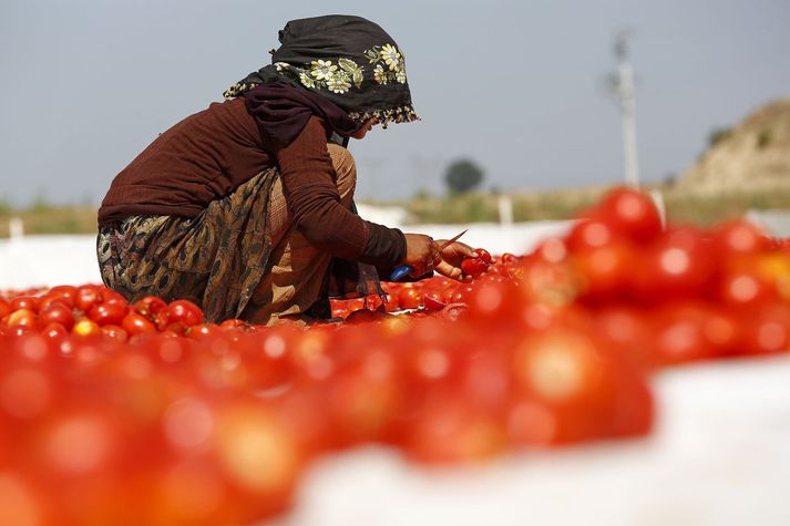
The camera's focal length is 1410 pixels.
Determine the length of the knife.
roughly 0.23 m
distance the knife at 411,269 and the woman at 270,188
roughly 0.41 m
